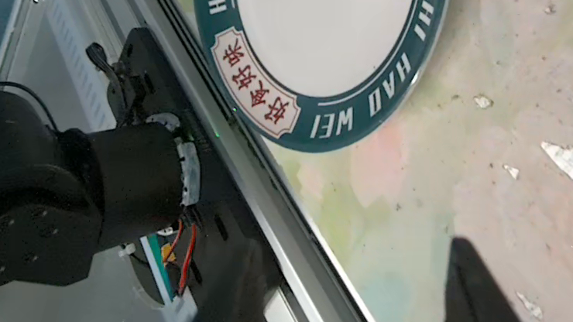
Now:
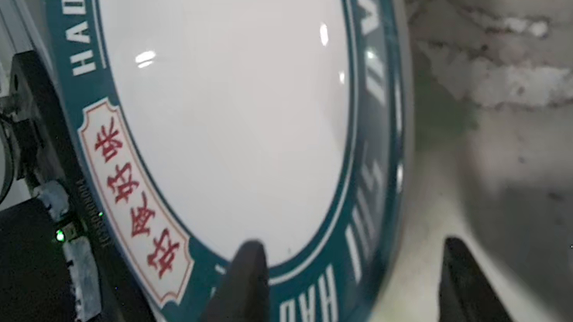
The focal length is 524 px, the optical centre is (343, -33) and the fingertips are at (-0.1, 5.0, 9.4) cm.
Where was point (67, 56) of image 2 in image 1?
[206, 1]
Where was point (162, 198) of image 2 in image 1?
[275, 80]
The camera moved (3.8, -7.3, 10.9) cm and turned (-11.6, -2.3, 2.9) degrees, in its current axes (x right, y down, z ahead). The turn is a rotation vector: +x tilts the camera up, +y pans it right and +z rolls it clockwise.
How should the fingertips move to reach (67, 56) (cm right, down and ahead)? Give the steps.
Match in image 1: (206, 1)
Lens distortion: small
Without the rotation = (206, 1) rotated by (11.6, 2.3, -2.9) degrees = (227, -99)
Parallax in x = 227 − 67 = 160 px
Pixels from centre = 227 − 343 = -116 px
Depth = (focal length × move right − pixels from centre × move ahead) / parallax = (524 × 3.8 − (-116) × 10.9) / 160 = (1991.2 − (-1264.4)) / 160 = 3255.6 / 160 = 20.3 cm
Right of the camera ≈ -10.7 cm
Down from the camera ≈ 3.2 cm
Offset = (right, down, depth) − fingertips = (-10.7, 3.2, 20.3) − (-0.1, 5.0, 9.4) = (-10.6, -1.8, 10.9) cm
Would the fingertips close on that exact spot? no
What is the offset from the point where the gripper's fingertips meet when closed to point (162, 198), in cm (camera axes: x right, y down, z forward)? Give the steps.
Match in image 1: (275, 80)
Lens distortion: small
Without the rotation = (275, 80) rotated by (11.6, 2.3, -2.9) degrees = (301, -25)
Parallax in y = -25 − 198 = -223 px
Pixels from centre = -25 − (-33) = 8 px
Depth = (focal length × move down − pixels from centre × move ahead) / parallax = (524 × (-7.3) − 8 × 10.9) / (-223) = (-3825.2 − 87.2) / (-223) = -3912.4 / (-223) = 17.5 cm
Right of the camera ≈ -6.1 cm
Down from the camera ≈ 7.3 cm
Offset = (right, down, depth) − fingertips = (-6.1, 7.3, 17.5) − (-0.1, 5.0, 9.4) = (-6.0, 2.3, 8.1) cm
Would the fingertips close on that exact spot? no
